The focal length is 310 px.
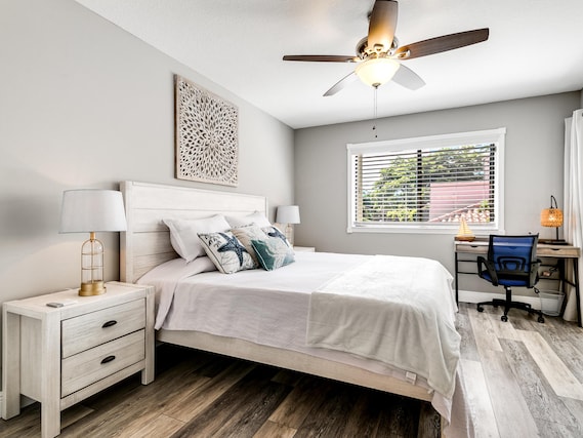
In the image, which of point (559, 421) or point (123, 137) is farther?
point (123, 137)

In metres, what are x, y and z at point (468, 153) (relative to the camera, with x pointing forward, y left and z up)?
(4.04, -2.31, 0.85)

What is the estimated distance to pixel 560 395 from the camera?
1.88 m

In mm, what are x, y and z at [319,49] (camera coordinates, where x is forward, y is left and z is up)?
(2640, -236, 1431)

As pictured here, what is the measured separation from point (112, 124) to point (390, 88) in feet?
9.15

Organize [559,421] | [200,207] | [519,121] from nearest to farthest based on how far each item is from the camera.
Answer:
1. [559,421]
2. [200,207]
3. [519,121]

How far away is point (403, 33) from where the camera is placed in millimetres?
2381

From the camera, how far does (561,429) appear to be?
1.58 m

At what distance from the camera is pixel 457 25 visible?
228 centimetres

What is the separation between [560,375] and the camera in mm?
2120

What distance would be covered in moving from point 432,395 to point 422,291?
20.2 inches

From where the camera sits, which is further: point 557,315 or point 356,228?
point 356,228

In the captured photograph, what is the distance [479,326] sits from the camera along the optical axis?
10.2 ft

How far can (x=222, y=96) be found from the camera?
3.43 m

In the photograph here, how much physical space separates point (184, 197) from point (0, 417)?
1813 mm

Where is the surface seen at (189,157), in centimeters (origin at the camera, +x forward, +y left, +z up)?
(299, 98, 59)

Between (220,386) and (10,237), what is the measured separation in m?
1.52

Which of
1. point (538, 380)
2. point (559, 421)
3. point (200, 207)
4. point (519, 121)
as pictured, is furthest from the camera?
point (519, 121)

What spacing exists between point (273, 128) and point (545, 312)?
4.06 metres

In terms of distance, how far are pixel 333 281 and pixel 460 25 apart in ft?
6.85

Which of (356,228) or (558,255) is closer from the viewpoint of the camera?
(558,255)

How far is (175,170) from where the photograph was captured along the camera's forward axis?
2867 millimetres

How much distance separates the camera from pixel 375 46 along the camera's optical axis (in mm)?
2015
